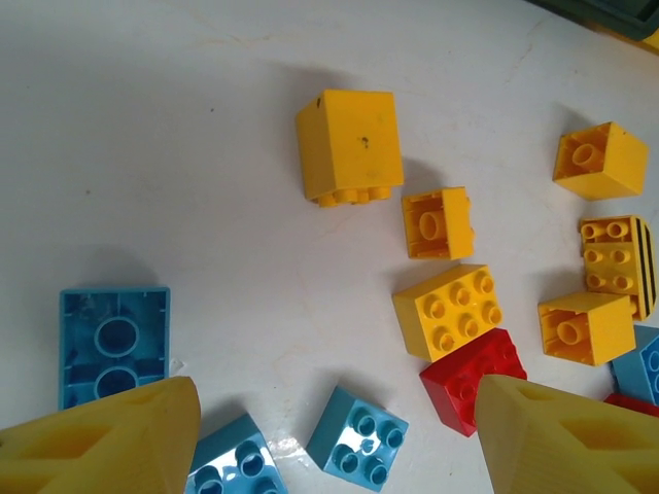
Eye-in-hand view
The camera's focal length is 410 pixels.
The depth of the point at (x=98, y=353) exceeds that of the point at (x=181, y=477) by 0.045 m.
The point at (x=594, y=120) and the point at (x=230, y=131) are 0.248 m apart.
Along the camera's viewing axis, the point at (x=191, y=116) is 0.162 m out.
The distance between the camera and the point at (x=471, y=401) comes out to 0.195 m.
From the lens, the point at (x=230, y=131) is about 0.169 m away.
